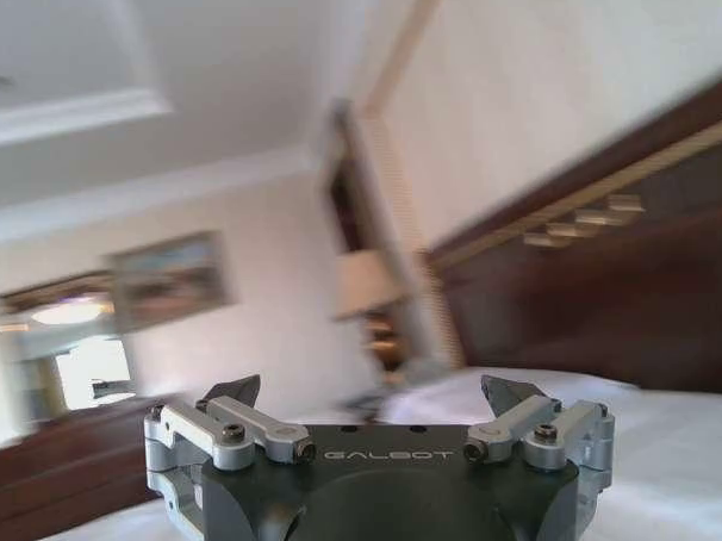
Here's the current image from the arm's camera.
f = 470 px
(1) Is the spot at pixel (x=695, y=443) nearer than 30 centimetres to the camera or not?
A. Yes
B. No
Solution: B
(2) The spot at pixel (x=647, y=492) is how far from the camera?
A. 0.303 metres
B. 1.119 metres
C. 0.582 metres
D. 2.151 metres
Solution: C
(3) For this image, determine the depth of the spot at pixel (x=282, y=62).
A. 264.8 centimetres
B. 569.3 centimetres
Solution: A
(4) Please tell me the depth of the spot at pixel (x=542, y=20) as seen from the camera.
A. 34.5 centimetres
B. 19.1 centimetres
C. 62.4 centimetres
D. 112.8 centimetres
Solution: D
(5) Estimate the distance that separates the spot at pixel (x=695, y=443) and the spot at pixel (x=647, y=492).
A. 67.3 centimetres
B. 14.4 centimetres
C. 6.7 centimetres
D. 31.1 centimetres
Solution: B
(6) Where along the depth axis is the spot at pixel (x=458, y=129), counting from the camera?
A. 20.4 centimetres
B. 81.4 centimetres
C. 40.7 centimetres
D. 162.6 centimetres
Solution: D
